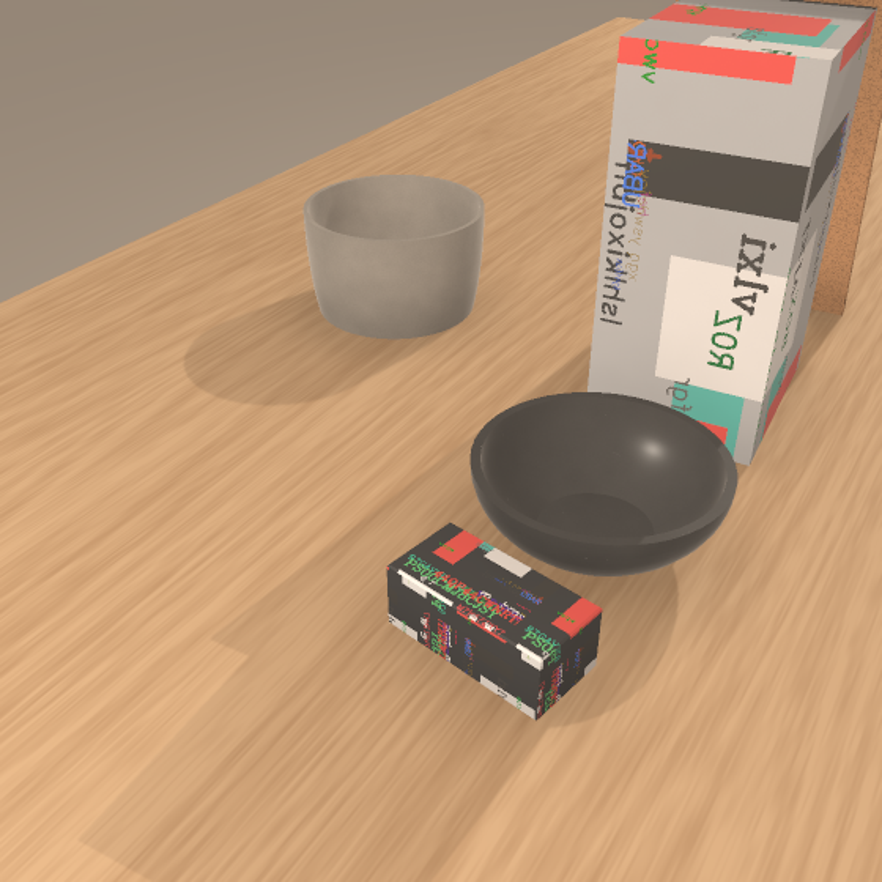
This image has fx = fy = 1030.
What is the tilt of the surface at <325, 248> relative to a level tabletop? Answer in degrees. 89
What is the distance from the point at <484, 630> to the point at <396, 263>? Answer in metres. 0.269
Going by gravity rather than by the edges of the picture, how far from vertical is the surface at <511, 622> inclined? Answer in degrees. 90
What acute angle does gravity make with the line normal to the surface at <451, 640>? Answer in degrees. 90
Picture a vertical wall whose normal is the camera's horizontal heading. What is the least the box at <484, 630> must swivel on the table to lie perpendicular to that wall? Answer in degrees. 47
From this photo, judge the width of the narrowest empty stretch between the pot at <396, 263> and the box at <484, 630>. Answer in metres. 0.207
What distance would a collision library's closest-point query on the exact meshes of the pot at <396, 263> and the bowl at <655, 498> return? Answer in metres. 0.142
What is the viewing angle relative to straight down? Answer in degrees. 56
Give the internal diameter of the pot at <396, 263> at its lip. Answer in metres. 0.102
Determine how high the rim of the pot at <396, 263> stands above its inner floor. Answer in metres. 0.056
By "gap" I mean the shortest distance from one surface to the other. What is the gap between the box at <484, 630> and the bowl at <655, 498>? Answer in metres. 0.009
